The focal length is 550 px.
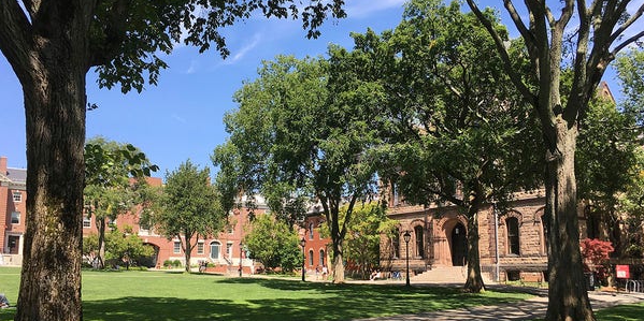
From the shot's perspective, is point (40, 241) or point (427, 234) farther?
point (427, 234)

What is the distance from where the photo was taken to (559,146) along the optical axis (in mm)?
12610

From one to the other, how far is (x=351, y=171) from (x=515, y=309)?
11.8 m

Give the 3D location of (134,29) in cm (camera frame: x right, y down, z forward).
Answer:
(-315, -221, 920)

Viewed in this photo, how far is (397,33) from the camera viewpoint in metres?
24.2

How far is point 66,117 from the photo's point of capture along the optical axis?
5412 millimetres

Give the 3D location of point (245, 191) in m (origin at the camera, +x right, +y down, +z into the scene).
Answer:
(-5.00, 2.04, 35.79)

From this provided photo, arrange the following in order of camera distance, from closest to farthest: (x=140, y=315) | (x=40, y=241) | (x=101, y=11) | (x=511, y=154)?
(x=40, y=241), (x=101, y=11), (x=140, y=315), (x=511, y=154)

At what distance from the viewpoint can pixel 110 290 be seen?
890 inches

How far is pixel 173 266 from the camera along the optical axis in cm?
7597

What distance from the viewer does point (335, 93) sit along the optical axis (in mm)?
27852

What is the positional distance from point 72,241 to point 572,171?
35.7ft

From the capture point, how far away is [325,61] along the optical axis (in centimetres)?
2854

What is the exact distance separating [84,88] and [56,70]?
1.20ft

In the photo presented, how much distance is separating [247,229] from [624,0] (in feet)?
209

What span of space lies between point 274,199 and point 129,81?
68.7 feet

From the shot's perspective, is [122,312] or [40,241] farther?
[122,312]

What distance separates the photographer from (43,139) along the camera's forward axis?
5.30 meters

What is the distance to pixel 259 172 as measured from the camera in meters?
34.7

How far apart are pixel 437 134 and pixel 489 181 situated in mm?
4078

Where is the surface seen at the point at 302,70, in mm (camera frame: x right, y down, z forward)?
(-1209, -5658, 34160)

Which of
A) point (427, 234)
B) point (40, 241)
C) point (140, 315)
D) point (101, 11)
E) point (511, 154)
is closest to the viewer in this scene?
point (40, 241)

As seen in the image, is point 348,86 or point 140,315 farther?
point 348,86
